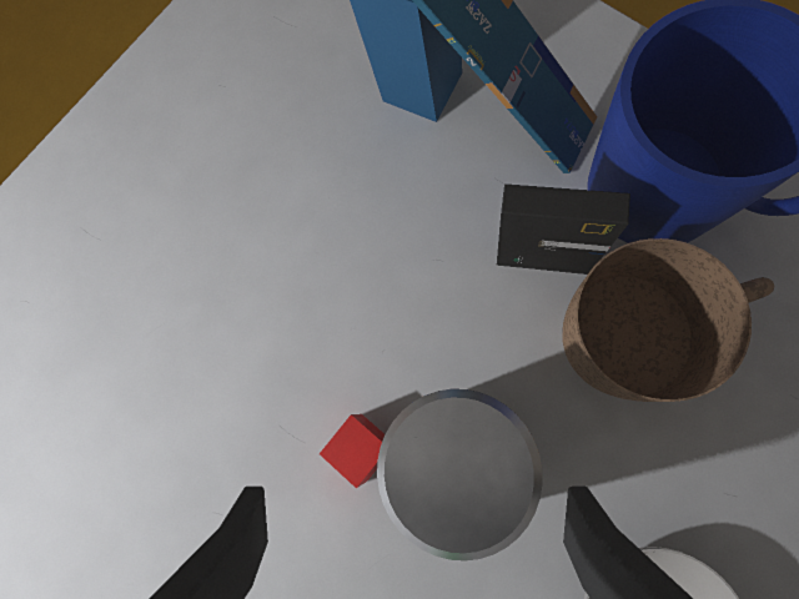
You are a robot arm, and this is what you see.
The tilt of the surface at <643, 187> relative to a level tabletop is 88°.
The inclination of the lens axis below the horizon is 76°.
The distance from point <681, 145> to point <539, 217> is 160 mm.
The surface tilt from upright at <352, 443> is 90°.
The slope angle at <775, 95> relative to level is 88°.
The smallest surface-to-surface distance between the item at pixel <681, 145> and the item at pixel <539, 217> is 14 mm.
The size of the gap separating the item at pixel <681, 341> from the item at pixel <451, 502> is 47 mm.
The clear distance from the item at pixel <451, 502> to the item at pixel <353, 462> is 8 mm.
